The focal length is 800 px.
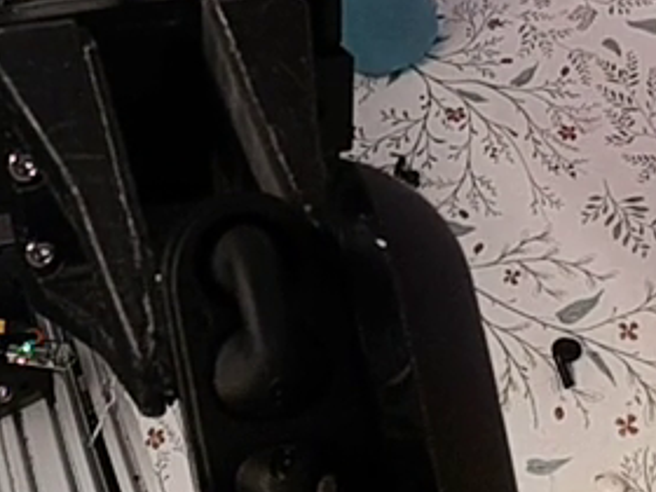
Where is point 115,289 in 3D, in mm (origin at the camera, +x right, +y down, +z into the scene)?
(-30, 7, 113)

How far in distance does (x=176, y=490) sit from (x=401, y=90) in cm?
35.7

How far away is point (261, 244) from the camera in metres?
0.102

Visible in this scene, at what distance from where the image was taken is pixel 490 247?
0.541 meters

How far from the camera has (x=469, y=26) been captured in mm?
664

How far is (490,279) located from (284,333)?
443mm

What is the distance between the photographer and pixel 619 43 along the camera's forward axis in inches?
23.98

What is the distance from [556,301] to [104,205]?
16.89 inches

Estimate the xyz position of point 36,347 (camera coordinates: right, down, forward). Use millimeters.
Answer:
(-212, 79, 561)

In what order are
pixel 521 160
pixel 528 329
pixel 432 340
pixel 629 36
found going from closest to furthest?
pixel 432 340 → pixel 528 329 → pixel 521 160 → pixel 629 36

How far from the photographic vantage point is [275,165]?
13.2 cm

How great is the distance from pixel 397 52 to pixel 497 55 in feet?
0.277

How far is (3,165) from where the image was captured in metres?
0.157

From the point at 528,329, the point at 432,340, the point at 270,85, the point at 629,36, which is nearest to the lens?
the point at 432,340

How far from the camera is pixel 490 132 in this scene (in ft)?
1.952

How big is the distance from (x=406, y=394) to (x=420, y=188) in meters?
0.497

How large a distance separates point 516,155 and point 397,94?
11.9 cm

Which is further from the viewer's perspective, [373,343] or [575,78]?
[575,78]

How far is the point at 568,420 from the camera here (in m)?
0.460

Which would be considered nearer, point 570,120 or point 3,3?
point 3,3

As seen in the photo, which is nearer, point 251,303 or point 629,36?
point 251,303

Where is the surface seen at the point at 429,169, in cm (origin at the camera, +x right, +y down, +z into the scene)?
(7.6, -5.6, 59.1)

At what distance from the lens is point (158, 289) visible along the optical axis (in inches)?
4.32
